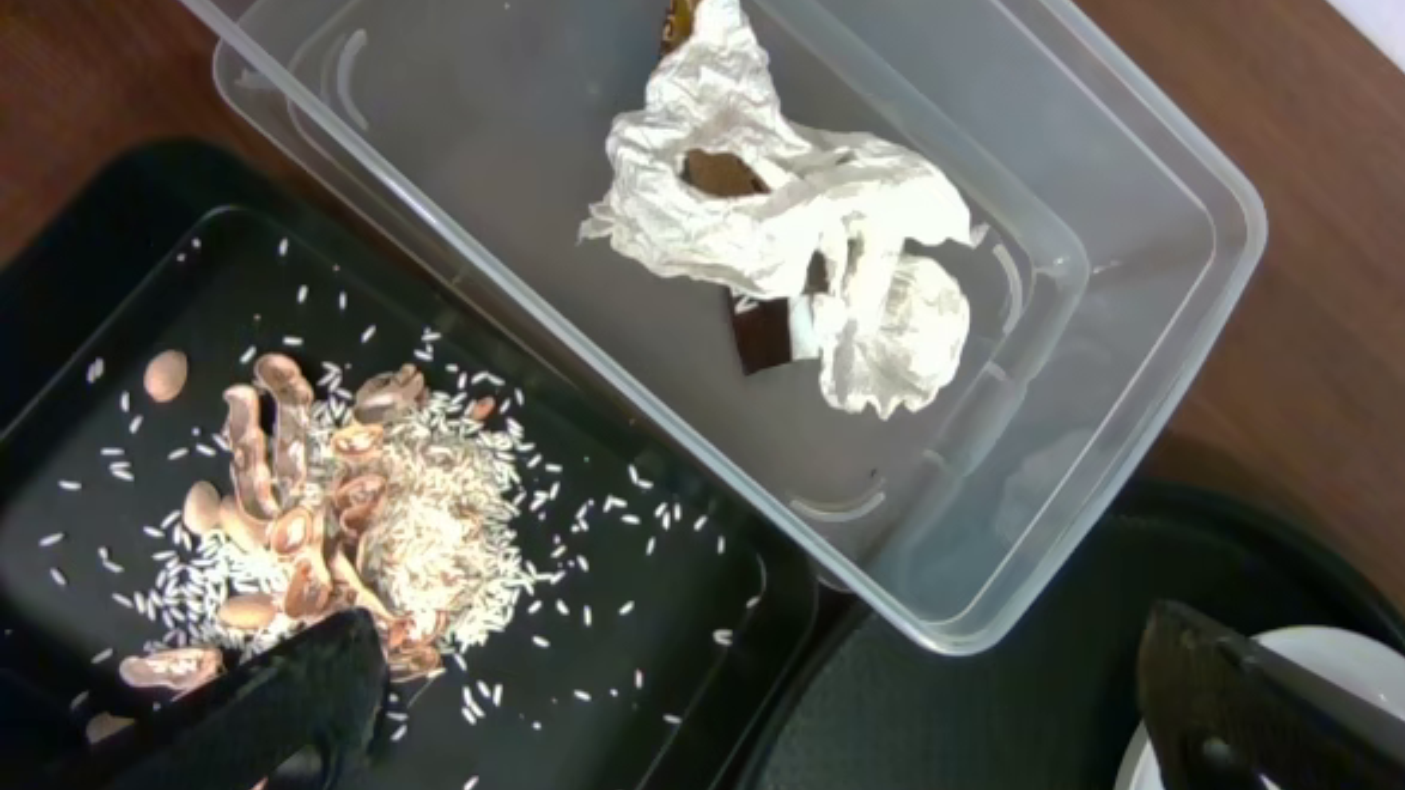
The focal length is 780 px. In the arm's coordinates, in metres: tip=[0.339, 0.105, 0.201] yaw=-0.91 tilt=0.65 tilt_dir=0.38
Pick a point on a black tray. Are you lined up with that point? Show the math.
Black tray: pixel (151, 274)
Where the gripper would land, going straight down: (650, 545)
Gap right in the image ≈ -0.178 m
Gap up in the image ≈ 0.093 m
Image right, in the arm's axes = (cos(yaw), sin(yaw)) = (cos(-0.91), sin(-0.91)) = (0.614, -0.790)
Image up, in the arm's axes = (-sin(yaw), cos(yaw)) = (0.790, 0.614)
Move = gap right × image right + gap up × image up = -0.178 × (0.614, -0.790) + 0.093 × (0.790, 0.614) = (-0.036, 0.198) m
Target = tip + move = (0.339, 0.105) + (-0.036, 0.198) = (0.303, 0.303) m
Length of the move = √((-0.036)² + 0.198²) = 0.201 m
Lined up (within 0.02 m)? 0.201 ≥ 0.02, so no
